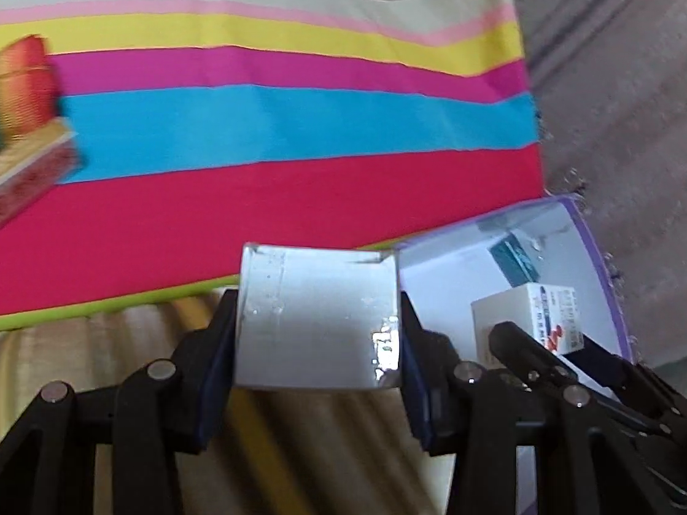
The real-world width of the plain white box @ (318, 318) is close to 4.1 cm.
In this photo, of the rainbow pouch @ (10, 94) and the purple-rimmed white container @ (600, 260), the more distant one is the purple-rimmed white container.
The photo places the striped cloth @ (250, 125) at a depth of 23.6 cm.
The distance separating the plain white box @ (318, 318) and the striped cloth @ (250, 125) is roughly 17.1 cm.
